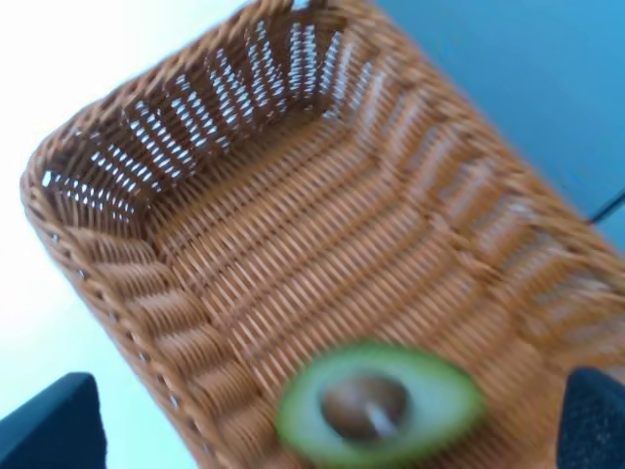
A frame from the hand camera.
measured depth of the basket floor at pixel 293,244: 33.2 cm
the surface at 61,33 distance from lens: 36.7 cm
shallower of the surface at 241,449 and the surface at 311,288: The surface at 241,449
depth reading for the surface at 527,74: 38.0 cm
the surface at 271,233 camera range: 33.4 cm
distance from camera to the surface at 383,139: 33.8 cm
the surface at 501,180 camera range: 29.4 cm
